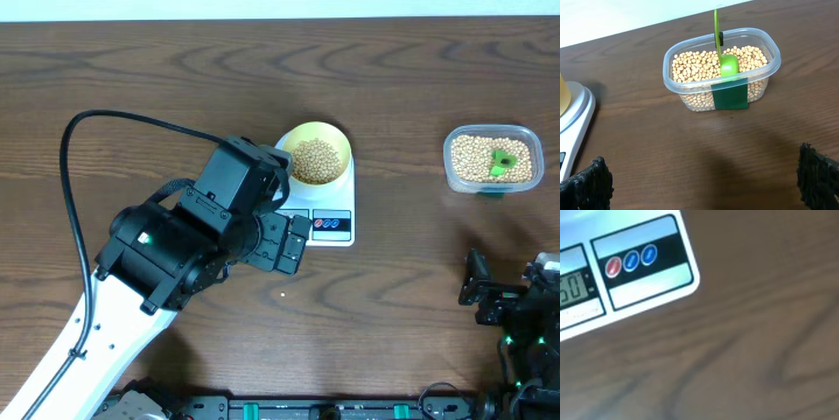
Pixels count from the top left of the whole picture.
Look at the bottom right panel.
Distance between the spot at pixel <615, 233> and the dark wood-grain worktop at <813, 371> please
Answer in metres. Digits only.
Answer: 0.200
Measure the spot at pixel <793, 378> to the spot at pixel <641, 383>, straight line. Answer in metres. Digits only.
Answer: 0.128
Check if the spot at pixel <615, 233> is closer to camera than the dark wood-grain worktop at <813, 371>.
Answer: Yes
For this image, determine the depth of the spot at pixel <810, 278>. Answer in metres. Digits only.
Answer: 0.405
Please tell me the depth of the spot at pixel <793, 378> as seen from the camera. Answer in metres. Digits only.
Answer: 0.391
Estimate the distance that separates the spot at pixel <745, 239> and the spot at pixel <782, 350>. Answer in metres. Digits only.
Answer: 0.096
